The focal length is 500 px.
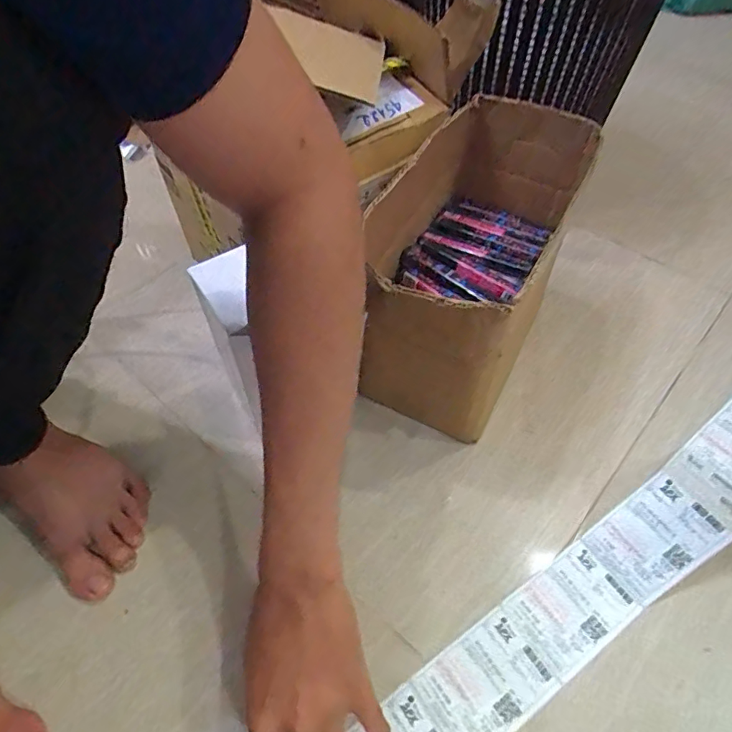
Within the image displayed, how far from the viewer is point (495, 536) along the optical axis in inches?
19.20

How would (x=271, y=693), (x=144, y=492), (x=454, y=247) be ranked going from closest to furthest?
(x=271, y=693)
(x=144, y=492)
(x=454, y=247)

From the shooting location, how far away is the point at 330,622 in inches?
13.31

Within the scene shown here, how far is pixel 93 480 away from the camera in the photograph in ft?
1.60

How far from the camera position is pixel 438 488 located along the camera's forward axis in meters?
0.52

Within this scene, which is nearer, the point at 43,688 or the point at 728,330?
the point at 43,688

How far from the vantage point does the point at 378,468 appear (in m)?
0.53

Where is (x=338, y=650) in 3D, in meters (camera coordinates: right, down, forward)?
(-0.018, 0.192, 0.338)

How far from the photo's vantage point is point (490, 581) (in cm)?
46.4

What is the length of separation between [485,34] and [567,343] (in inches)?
13.93

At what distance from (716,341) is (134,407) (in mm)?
709

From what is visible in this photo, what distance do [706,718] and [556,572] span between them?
0.487 feet

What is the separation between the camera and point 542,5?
54.5cm

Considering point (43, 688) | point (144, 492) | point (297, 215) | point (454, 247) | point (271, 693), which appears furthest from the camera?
point (454, 247)

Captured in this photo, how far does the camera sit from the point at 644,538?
463 mm

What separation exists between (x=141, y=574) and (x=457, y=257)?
449 millimetres

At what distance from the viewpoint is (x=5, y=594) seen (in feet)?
1.49

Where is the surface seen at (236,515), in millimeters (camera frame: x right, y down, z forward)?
(-129, 149, 498)

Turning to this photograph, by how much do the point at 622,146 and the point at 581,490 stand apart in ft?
2.37

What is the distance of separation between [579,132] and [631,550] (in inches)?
16.14

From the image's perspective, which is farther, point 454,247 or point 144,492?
point 454,247

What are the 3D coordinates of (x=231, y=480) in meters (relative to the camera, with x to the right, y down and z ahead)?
(-0.139, 0.119, 0.518)
